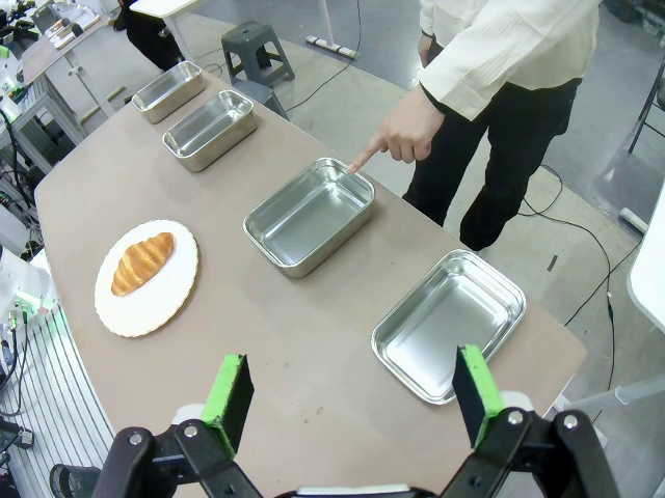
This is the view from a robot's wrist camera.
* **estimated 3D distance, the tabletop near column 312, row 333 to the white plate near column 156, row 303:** 267 millimeters.
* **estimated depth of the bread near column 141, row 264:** 581 millimeters.
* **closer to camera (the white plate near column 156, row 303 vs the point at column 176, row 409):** The point at column 176, row 409.
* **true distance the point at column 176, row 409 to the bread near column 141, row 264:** 251 millimeters.
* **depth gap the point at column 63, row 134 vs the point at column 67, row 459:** 1541 millimeters.
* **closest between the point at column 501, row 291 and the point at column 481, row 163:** The point at column 501, row 291.
